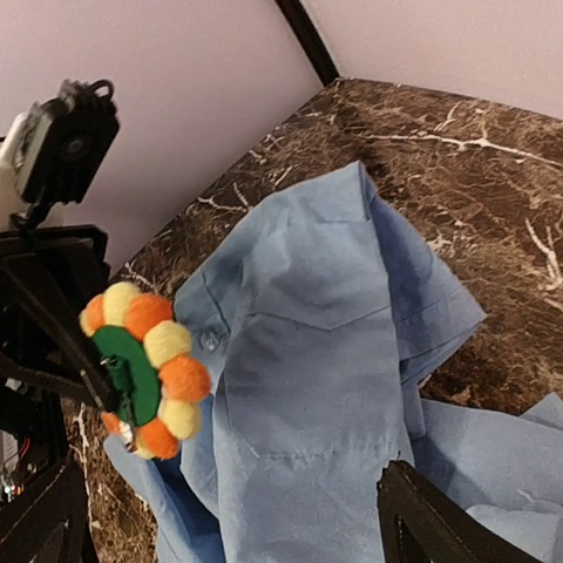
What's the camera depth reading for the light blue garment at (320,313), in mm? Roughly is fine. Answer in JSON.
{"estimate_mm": 211}
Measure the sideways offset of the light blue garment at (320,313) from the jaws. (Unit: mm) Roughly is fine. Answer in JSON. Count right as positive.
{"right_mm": 46}
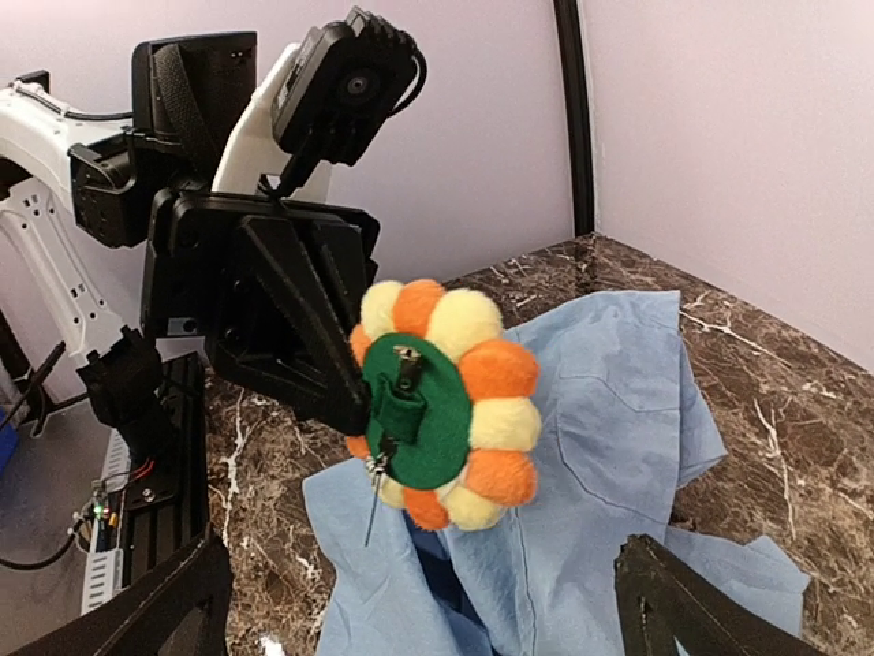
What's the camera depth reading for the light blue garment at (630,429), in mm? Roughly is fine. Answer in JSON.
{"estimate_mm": 256}
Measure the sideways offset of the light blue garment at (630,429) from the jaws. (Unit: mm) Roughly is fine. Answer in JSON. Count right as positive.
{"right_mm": 121}
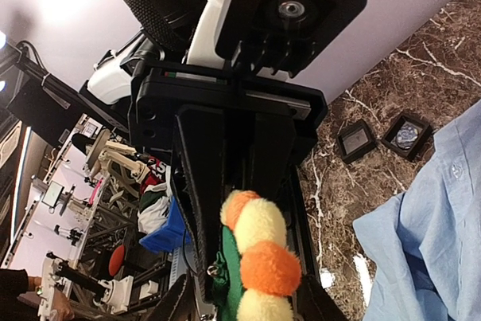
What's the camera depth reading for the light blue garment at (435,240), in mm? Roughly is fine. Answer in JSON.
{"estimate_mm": 222}
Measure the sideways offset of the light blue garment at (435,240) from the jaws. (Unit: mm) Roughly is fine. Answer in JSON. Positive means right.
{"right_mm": 191}
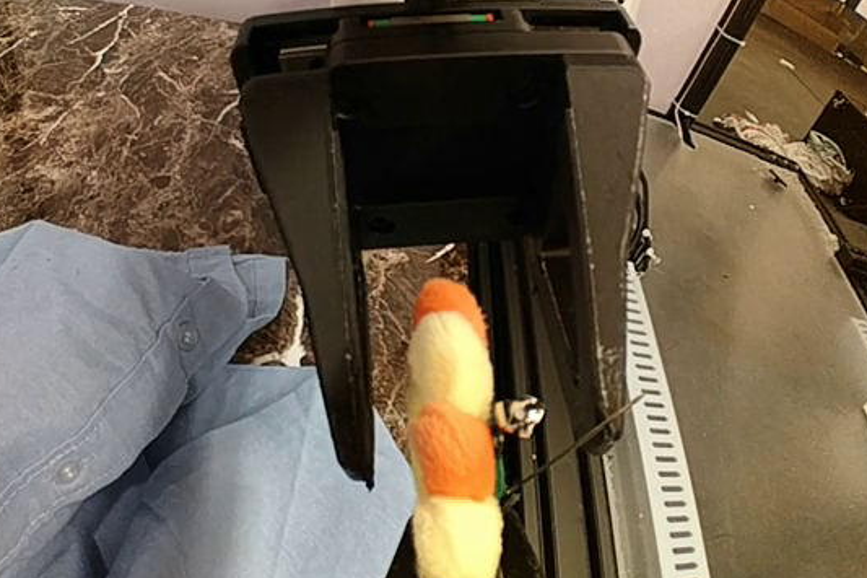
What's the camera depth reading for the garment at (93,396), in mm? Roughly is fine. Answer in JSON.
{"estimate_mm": 165}
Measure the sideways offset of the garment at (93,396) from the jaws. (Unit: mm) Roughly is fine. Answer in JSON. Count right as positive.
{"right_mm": -123}
